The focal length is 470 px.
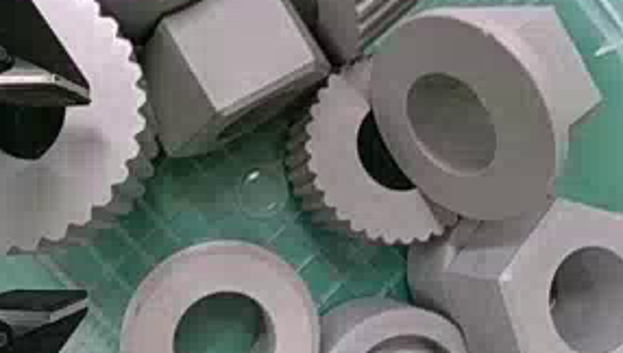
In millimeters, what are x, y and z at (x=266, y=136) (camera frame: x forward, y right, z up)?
(297, -29, 25)

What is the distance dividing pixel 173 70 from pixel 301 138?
8.0 cm

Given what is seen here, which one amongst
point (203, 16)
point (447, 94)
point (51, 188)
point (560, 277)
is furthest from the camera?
point (560, 277)

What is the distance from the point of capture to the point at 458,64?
0.196 m

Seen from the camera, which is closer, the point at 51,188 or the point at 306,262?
the point at 51,188

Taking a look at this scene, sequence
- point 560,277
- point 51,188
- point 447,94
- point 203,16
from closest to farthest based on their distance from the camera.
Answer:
point 51,188 → point 203,16 → point 447,94 → point 560,277

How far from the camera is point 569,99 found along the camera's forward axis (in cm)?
19.4

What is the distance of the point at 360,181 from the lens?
0.251 metres

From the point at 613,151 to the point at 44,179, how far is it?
254 millimetres

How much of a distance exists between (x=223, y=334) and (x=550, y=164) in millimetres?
201

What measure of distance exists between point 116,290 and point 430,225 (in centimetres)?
18.4

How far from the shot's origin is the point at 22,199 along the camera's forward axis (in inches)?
6.34

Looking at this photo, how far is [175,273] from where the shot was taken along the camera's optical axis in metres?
0.223

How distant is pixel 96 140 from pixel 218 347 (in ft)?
0.536

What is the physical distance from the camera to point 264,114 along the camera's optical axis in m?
0.266

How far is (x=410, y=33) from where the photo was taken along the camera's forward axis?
0.207m

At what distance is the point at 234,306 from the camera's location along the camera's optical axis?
0.281 m

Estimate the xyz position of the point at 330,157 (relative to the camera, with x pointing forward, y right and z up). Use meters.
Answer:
(0.249, 0.009, 0.009)

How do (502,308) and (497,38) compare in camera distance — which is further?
(502,308)

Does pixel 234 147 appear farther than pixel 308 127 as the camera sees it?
Yes

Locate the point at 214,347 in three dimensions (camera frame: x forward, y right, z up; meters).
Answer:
(0.279, -0.059, -0.104)

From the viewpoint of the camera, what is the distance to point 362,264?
301mm

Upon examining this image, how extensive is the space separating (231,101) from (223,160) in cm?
9.5
